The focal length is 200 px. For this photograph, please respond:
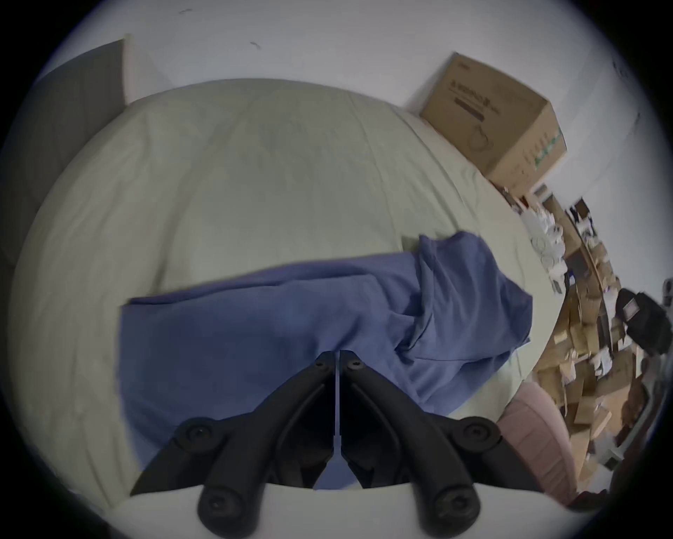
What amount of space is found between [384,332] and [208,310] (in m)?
0.14

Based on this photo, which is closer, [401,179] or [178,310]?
[178,310]

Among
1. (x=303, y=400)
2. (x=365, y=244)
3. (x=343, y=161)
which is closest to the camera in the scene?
(x=303, y=400)

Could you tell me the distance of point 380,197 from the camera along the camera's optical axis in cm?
24.2

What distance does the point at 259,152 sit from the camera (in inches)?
8.87

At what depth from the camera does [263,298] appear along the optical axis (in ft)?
0.47

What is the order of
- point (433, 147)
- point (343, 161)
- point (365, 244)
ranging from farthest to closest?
point (433, 147) → point (343, 161) → point (365, 244)

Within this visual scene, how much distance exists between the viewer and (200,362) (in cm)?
10.8

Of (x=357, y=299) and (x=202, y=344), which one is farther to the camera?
(x=357, y=299)

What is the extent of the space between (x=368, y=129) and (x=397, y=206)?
25.7cm

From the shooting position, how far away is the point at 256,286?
0.15 meters

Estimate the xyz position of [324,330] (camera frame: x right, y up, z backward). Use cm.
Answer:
(-1.0, -4.6, -14.7)

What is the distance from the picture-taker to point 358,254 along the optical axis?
0.19 m

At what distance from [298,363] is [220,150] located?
27.5 cm

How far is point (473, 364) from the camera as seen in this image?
6.51 inches

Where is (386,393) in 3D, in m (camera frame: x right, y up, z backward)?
(0.018, -0.046, -0.064)

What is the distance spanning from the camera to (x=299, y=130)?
28.0 cm

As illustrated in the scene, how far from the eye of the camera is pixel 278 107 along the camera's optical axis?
321mm

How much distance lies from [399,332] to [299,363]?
8.8 cm

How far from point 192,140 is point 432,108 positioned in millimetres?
1162

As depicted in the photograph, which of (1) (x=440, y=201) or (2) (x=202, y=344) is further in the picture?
(1) (x=440, y=201)

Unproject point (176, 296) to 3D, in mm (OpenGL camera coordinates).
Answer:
(-124, -20, -122)

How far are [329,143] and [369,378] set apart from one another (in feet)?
1.06
